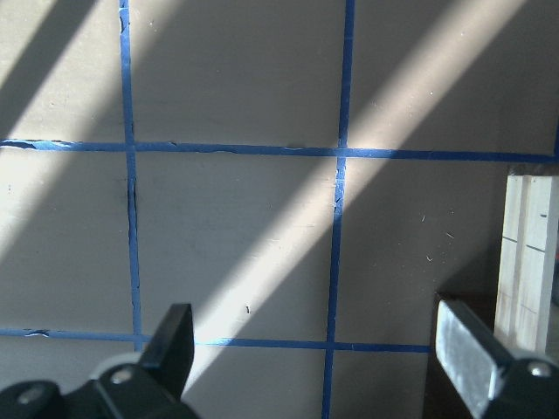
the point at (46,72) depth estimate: 17.6 inches
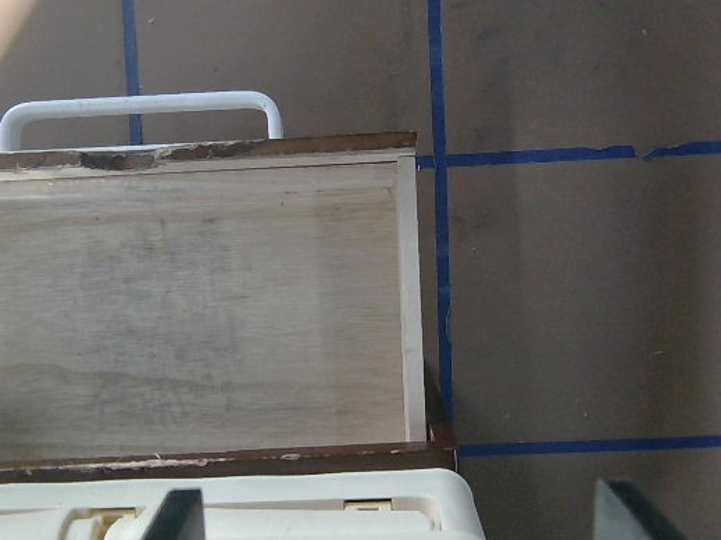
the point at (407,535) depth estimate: 10.1 inches
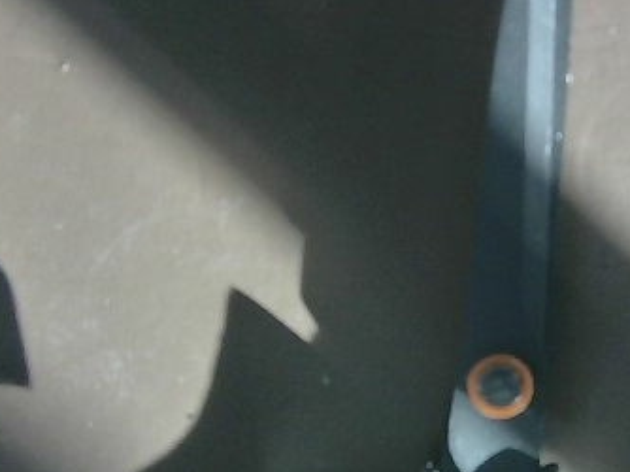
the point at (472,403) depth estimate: 5.3 inches
